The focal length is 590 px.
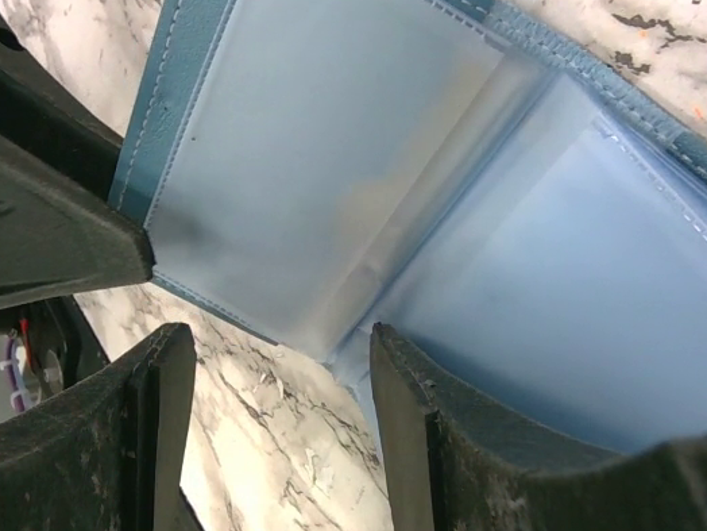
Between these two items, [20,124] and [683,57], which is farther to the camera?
[20,124]

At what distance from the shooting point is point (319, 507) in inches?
7.38

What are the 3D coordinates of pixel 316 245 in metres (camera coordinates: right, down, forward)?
(-0.010, -0.005, 0.145)

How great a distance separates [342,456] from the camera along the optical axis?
0.579 ft

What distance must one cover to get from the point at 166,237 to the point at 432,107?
7.4 centimetres

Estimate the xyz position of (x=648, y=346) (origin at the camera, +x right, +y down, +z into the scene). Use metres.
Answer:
(0.052, 0.014, 0.109)

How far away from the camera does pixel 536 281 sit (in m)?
0.12

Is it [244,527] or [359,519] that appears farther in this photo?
[244,527]

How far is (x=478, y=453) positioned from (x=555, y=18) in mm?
87

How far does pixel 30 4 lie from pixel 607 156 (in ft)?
1.19

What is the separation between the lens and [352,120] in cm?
12.5

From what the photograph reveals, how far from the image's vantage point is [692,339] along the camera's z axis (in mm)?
104

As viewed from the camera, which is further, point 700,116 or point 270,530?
point 270,530

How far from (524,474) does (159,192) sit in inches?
4.57

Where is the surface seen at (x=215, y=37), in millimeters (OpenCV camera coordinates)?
(-29, -47, 118)

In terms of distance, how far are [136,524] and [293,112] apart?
0.09 m

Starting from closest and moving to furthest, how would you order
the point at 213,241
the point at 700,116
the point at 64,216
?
the point at 700,116 < the point at 64,216 < the point at 213,241

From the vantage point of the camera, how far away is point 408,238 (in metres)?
0.14

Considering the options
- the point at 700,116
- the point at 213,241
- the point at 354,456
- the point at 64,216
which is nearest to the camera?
the point at 700,116

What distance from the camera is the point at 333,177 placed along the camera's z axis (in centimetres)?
13.4

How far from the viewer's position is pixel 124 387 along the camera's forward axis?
0.10 meters

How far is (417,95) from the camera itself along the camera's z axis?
120 mm

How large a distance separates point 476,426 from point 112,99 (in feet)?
0.81
